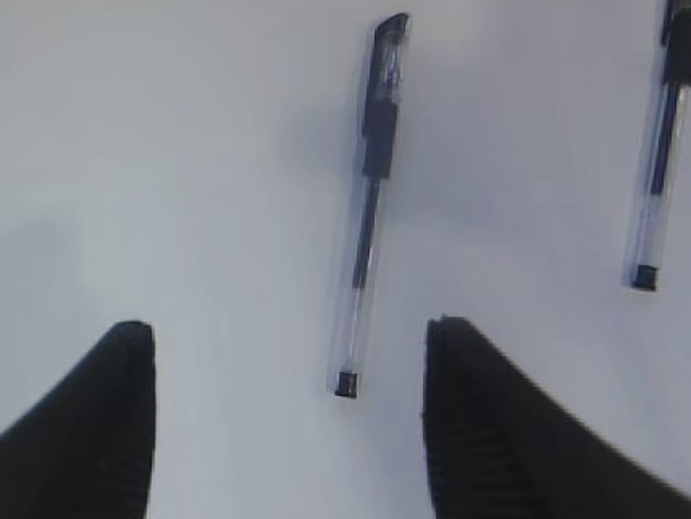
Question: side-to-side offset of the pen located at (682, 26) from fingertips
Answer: 160 millimetres to the right.

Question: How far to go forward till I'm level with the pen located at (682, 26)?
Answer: About 220 millimetres.

